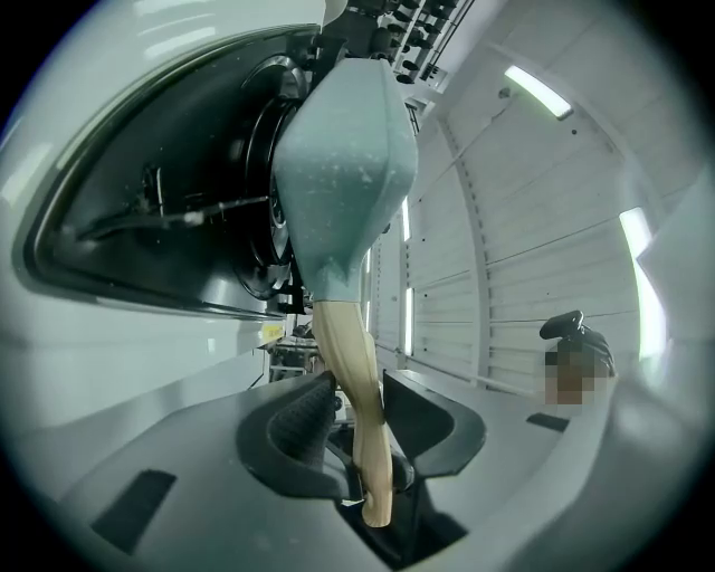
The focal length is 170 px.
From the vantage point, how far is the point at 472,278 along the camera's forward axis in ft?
6.08

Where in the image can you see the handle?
(351, 359)

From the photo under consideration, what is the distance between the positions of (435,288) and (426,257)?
0.72 m

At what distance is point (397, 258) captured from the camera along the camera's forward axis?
4186mm

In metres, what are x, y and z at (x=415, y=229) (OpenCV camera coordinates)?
(1.351, -1.338, 3.675)

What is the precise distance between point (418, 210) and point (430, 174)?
2.754ft

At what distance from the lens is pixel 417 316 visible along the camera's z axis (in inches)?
131.98

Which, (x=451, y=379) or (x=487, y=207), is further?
(x=451, y=379)

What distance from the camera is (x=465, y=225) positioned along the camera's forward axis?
197.6cm

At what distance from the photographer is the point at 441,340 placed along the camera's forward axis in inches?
100.19

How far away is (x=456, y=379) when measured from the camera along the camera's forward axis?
2084 millimetres

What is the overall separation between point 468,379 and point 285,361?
3332mm

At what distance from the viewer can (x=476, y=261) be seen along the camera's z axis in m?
1.81

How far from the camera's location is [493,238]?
5.713 ft

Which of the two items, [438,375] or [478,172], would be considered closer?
[478,172]

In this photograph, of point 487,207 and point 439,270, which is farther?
point 439,270

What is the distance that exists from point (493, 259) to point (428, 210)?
1.89 meters

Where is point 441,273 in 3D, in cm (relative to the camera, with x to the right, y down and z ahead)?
(147.5, -24.4, 273.3)
